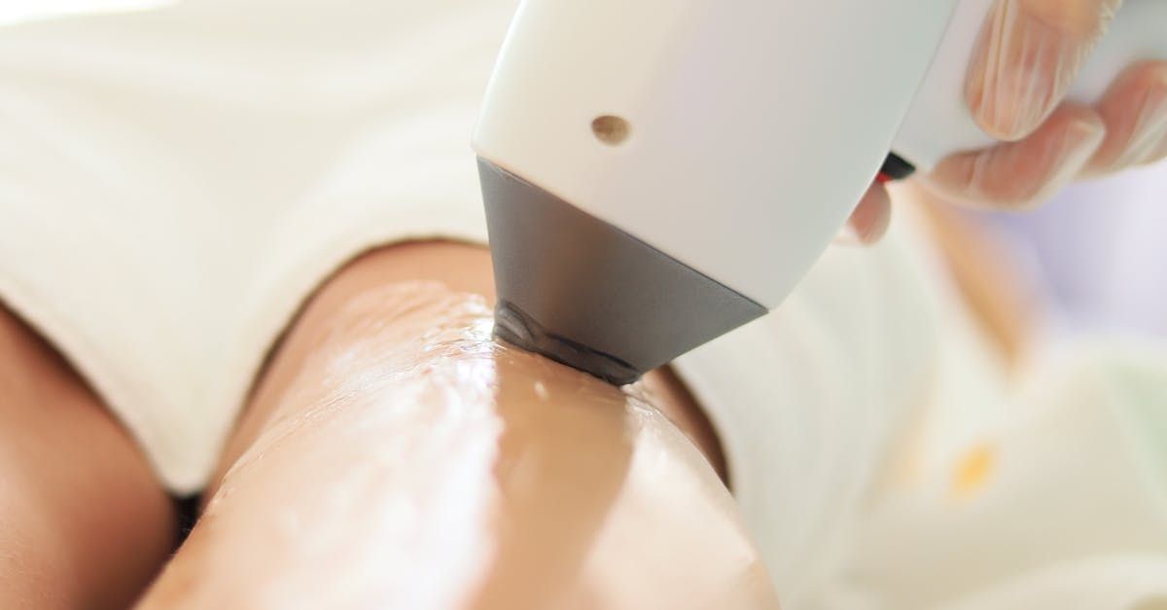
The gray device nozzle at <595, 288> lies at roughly 12.7in from the camera.
